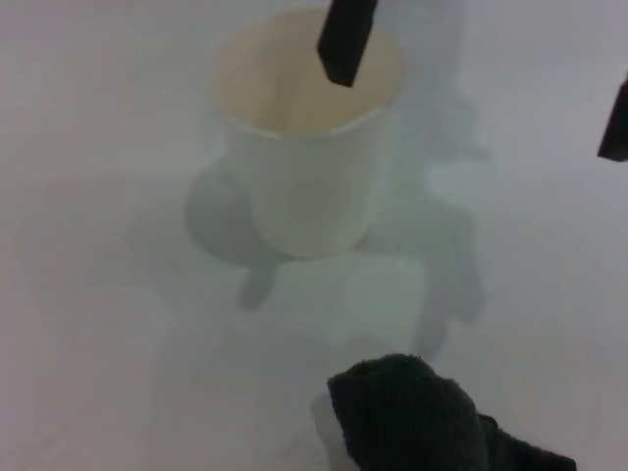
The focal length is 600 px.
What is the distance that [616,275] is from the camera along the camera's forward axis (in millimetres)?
245

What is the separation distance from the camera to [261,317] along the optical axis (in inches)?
9.44

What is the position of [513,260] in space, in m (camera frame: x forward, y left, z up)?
(0.251, -0.086, -0.009)

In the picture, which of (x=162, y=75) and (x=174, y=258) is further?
(x=162, y=75)

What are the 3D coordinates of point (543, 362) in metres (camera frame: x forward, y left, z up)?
(0.224, -0.087, -0.046)

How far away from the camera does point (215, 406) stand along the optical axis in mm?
219

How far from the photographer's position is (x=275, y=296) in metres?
0.245

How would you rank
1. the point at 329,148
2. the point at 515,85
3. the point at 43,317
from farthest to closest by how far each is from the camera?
the point at 515,85 → the point at 43,317 → the point at 329,148

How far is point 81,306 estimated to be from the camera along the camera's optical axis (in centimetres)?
24.6

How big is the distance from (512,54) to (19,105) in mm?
269

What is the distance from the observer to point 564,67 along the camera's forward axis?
323mm

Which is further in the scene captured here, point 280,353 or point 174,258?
point 174,258

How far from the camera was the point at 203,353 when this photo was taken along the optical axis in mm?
231

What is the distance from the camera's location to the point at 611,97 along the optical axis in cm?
30.8

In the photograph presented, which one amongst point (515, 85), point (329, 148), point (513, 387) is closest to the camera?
point (329, 148)

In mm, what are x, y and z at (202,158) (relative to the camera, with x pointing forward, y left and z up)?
(294, 52, 39)

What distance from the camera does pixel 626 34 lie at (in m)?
0.338

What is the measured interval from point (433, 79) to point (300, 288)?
0.148m

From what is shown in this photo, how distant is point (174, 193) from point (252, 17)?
0.142 m

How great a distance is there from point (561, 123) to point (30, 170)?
261mm

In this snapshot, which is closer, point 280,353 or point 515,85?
point 280,353

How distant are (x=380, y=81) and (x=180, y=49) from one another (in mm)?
172
